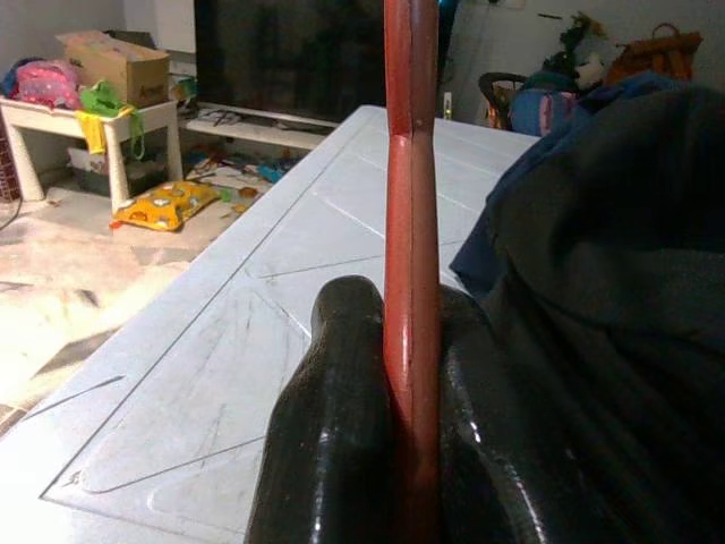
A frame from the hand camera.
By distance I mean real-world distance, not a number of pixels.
The Euclidean distance from the point at [316, 217] to the point at [167, 416] measures 218 mm.
Taking the point at [586, 389] as the reference, the point at [167, 416] is farther away by 25 mm.
Of the point at [513, 256] and the point at [361, 334], the one sitting further away is the point at [513, 256].
Looking through the camera, the point at [465, 221] is about 403 mm away.
